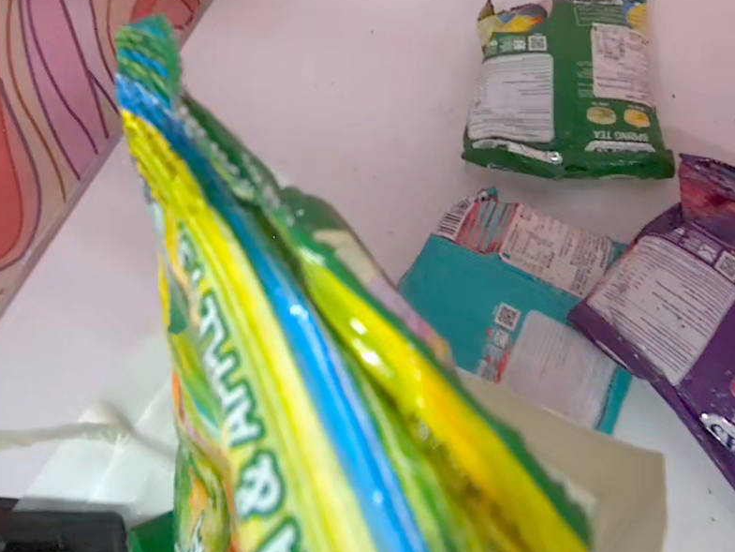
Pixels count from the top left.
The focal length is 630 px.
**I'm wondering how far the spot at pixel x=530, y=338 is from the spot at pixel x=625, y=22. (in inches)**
Close to 9.4 in.

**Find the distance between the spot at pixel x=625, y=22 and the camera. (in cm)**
Depth: 45.3 cm.

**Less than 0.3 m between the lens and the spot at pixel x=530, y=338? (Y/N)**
N

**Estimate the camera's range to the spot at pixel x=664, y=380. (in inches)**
Maybe 13.9 in.

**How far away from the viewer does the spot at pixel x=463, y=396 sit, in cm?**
About 7.0 cm from the camera.

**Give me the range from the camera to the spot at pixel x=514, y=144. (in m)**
0.437 m or so.

